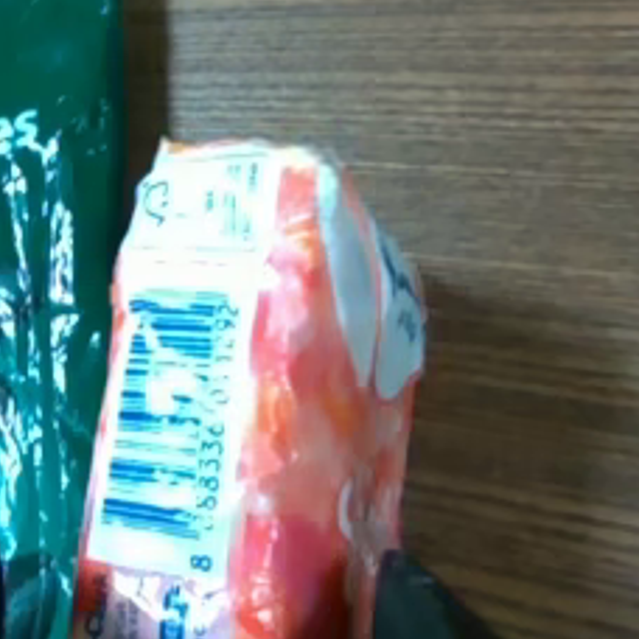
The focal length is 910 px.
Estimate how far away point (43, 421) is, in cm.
14.7
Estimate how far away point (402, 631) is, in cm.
8.0
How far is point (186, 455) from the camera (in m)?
0.092
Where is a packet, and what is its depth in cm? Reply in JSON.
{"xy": [242, 514], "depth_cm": 8.9}
